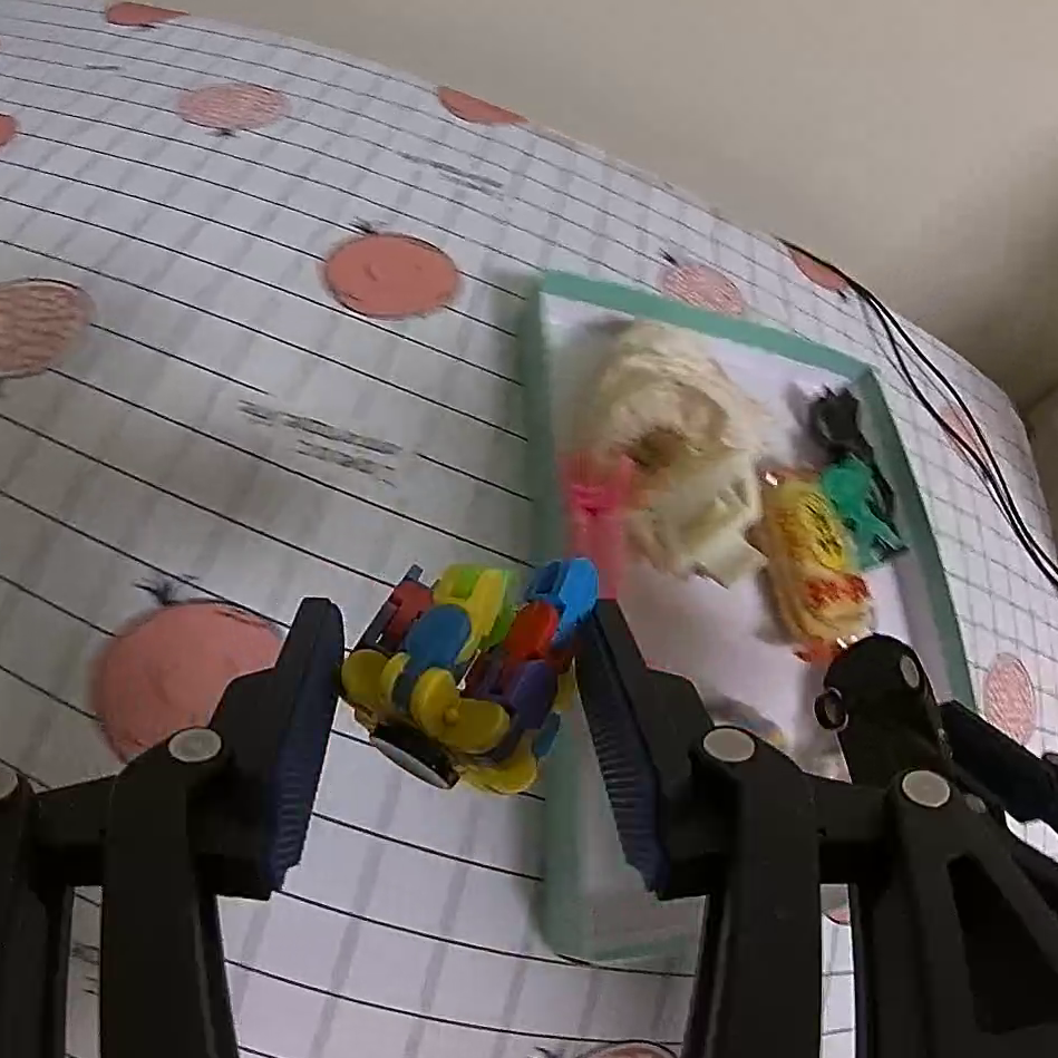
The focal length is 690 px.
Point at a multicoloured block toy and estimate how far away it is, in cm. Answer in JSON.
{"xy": [458, 680], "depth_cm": 9.9}
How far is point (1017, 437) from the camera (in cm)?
45.4
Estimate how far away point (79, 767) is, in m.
0.177
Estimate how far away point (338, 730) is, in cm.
21.0
